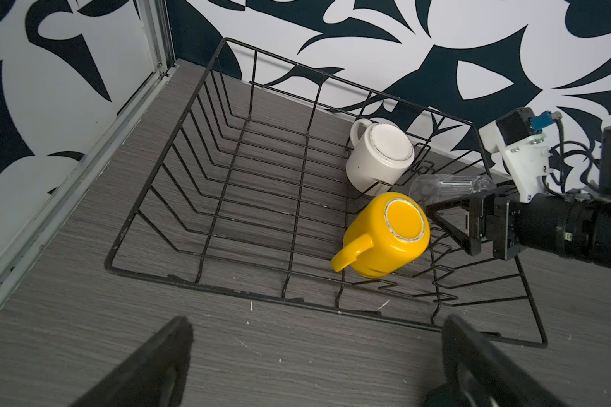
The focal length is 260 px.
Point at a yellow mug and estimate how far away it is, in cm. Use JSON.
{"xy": [391, 235], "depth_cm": 28.3}
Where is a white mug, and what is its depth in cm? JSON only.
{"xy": [379, 163], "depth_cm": 36.9}
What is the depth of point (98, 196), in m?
0.335
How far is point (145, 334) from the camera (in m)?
0.275
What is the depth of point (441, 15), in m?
0.426
